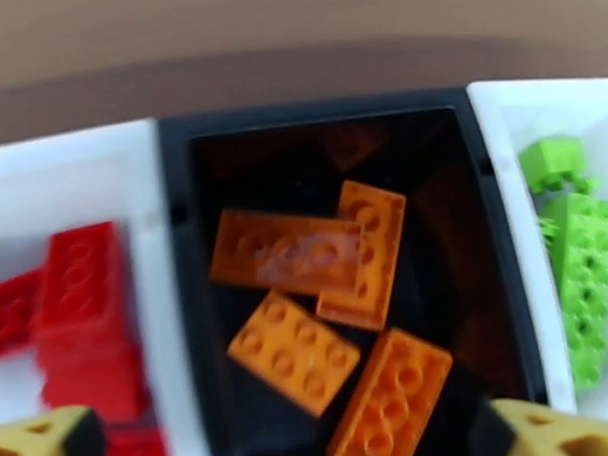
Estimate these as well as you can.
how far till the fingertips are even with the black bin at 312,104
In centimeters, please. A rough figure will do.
Approx. 11cm
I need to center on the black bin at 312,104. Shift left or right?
Right
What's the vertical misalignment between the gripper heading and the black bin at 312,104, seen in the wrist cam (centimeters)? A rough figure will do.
4cm up
